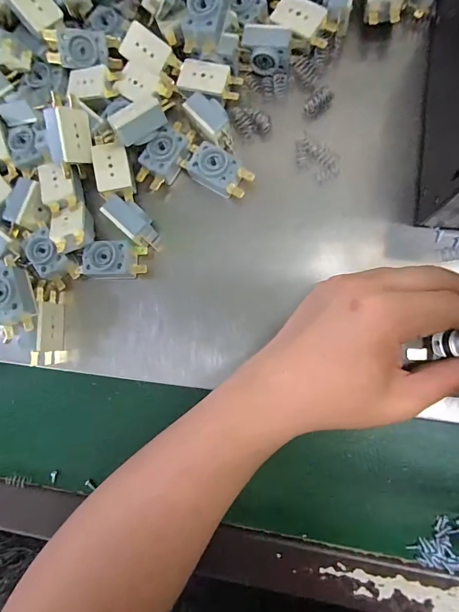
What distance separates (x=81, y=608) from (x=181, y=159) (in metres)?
0.310

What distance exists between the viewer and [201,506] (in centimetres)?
21.0

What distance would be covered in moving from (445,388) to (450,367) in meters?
0.012

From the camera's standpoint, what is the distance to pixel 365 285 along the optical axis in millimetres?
191

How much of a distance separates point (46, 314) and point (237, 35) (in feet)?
0.848

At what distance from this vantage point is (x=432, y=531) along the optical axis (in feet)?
0.812

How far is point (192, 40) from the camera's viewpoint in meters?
0.263

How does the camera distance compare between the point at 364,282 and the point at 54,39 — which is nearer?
the point at 364,282

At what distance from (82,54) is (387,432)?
378mm

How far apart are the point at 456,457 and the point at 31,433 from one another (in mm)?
344

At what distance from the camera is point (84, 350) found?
285 millimetres

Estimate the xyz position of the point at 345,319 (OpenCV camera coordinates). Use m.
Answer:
(0.060, 0.007, 0.183)

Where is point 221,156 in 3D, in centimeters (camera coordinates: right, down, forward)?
(-0.6, -11.2, 26.3)

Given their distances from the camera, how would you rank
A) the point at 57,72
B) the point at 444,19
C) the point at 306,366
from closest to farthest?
1. the point at 306,366
2. the point at 444,19
3. the point at 57,72

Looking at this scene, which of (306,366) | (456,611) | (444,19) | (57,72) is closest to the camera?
(306,366)

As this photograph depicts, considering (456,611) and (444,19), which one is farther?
(444,19)

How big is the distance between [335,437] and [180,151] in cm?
25.1

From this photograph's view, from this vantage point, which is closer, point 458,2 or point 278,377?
point 278,377

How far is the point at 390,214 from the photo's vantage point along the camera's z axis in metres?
0.311

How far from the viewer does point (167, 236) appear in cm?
27.8

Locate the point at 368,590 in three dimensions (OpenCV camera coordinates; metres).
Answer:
(0.098, 0.201, 0.248)

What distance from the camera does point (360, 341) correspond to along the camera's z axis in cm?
17.5

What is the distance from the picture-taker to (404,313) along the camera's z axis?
0.580 feet
